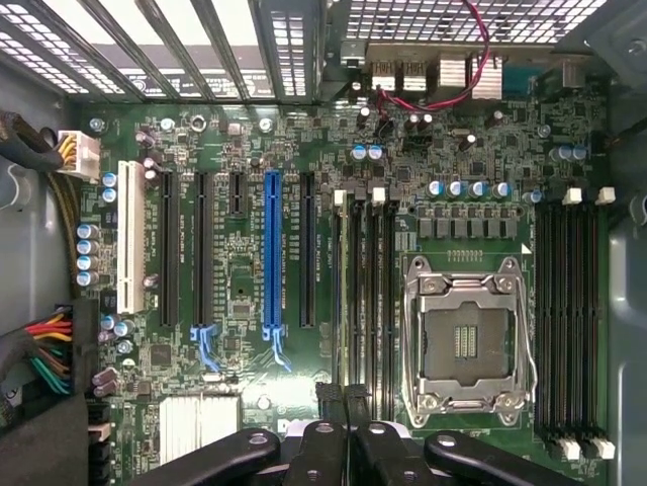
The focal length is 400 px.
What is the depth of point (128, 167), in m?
0.22
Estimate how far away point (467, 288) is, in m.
0.24
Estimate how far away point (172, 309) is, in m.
0.23
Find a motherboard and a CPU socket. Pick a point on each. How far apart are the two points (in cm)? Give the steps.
Motherboard: pixel (275, 252), depth ≈ 23.3 cm
CPU socket: pixel (466, 354), depth ≈ 24.1 cm
Difference across the image ≈ 13.0 cm
Depth difference = 24.1 - 23.3 = 0.8 cm
Straight-line distance = sqrt(difference across the image^2 + depth difference^2) = sqrt(13.0^2 + 0.8^2) = 13.0 cm
